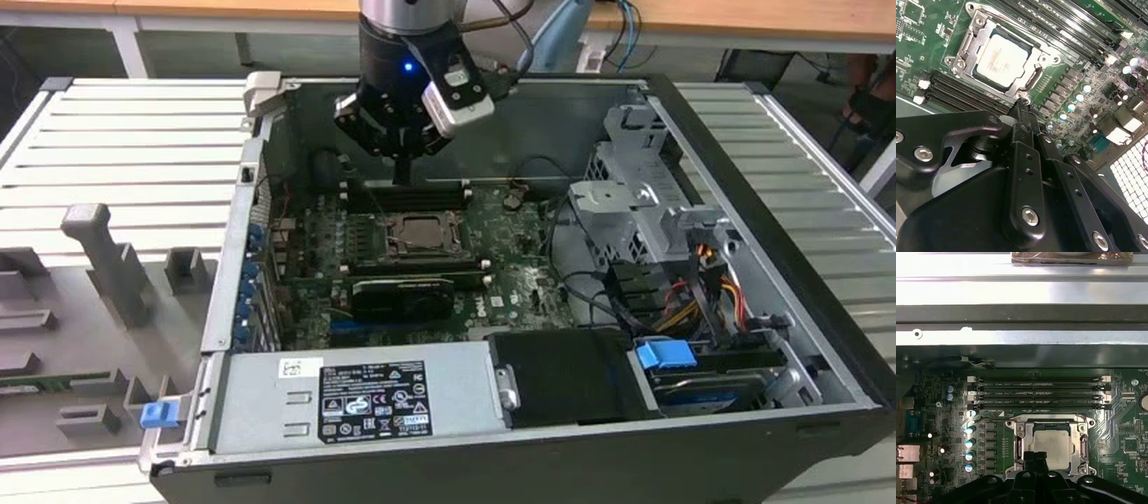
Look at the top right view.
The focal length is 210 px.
[INFO] Euclidean the spot at column 1075, row 41–the cpu cover at column 1043, row 55 (inches): 1.3
[INFO] depth at the cpu cover at column 1043, row 55 (inches): 8.0
[INFO] depth reading for the spot at column 1115, row 41 (inches): 7.7
[INFO] the green circuit board at column 910, row 31 ↔ the spot at column 919, row 16 distance (inches): 0.7
[INFO] camera range to the green circuit board at column 910, row 31 (inches): 7.5
[INFO] viewer distance to the spot at column 919, row 16 (inches): 7.3
